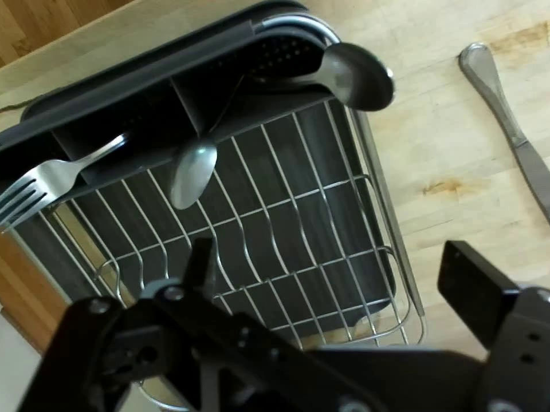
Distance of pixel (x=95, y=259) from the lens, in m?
0.461 metres

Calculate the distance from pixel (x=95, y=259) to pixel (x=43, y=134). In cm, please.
19.8 centimetres

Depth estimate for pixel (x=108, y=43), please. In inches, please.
15.6 inches

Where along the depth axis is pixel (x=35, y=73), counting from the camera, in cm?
40.7 centimetres

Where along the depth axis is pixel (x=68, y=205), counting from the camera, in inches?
17.0 inches

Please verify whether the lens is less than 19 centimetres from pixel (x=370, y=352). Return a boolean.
true

